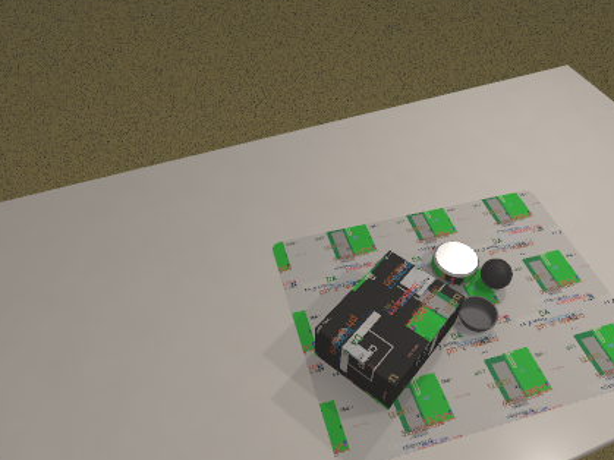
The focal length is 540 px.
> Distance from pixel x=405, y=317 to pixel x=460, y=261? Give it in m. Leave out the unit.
0.206
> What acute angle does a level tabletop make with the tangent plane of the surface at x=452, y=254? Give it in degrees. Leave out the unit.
0
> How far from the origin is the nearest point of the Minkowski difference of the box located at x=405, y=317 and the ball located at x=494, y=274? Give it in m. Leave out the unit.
0.096
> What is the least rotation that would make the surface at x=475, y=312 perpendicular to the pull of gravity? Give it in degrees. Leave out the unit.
2
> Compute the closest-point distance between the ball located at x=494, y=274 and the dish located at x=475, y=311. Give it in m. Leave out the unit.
0.030
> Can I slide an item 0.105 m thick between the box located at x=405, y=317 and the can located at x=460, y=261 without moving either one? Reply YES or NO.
NO
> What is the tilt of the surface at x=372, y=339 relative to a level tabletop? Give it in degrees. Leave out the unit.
0
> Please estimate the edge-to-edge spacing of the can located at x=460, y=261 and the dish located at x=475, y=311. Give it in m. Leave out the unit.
0.036
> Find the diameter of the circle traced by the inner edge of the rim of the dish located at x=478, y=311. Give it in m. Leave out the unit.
0.064
